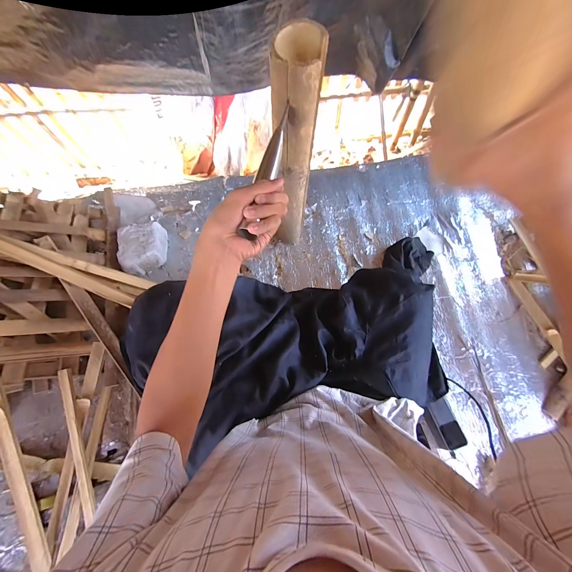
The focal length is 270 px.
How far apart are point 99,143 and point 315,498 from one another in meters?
1.93

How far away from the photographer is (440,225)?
0.86 metres

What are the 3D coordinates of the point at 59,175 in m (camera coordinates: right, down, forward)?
(-1.389, -0.681, 1.648)

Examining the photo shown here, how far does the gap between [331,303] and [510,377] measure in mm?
527

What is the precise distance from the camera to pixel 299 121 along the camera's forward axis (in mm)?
451

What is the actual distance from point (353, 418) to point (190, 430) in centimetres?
29.4

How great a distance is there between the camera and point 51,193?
1508mm

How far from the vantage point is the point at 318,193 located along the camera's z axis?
2.963ft

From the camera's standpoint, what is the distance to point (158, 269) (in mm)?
804

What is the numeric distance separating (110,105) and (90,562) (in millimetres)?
1648

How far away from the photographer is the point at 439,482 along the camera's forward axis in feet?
1.03

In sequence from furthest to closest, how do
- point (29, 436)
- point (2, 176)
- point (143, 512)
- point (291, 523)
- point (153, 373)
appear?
1. point (2, 176)
2. point (29, 436)
3. point (153, 373)
4. point (143, 512)
5. point (291, 523)

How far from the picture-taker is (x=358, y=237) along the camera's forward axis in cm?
86.3

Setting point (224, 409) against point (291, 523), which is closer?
point (291, 523)

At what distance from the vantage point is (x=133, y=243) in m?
0.74

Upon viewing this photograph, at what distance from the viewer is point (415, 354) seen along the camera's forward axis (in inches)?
23.67

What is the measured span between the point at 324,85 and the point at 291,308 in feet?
3.94

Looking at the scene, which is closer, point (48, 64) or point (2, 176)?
point (48, 64)

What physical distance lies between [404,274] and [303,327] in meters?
0.29

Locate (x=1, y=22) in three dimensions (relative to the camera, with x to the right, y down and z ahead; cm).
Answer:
(-86.7, -80.2, 81.9)

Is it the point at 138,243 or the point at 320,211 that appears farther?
the point at 320,211

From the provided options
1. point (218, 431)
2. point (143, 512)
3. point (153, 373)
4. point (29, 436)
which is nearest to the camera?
point (143, 512)

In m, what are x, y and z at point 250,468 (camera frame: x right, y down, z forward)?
(-0.037, 0.188, 0.277)
